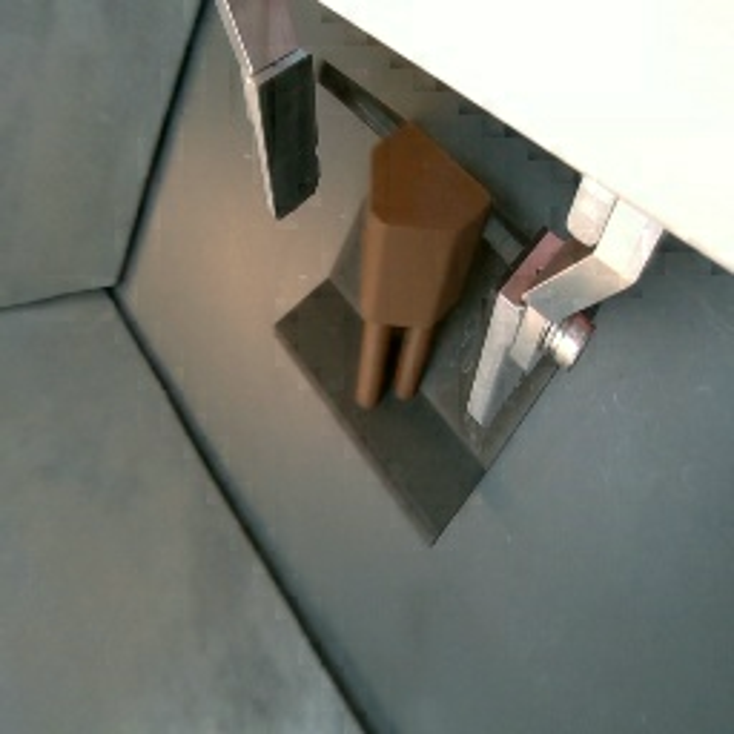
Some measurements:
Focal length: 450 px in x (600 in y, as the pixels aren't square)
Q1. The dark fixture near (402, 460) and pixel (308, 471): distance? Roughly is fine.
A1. Around 0.09 meters

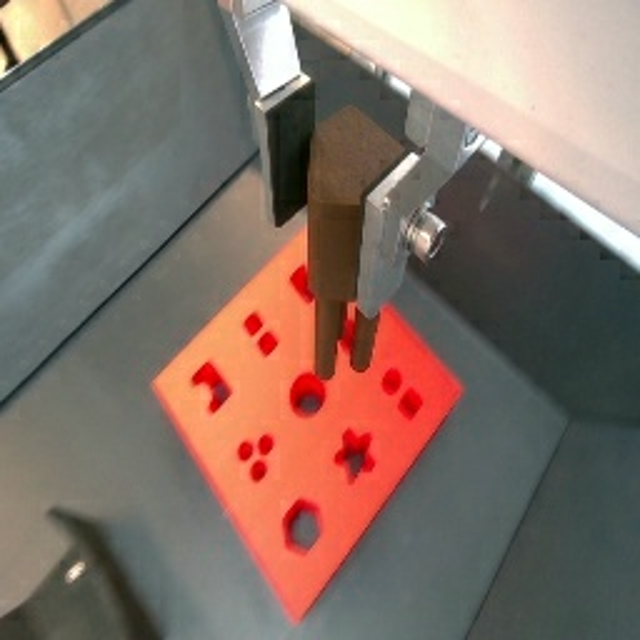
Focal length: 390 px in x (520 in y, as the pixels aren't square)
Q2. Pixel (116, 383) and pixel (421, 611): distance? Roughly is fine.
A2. Around 0.38 meters

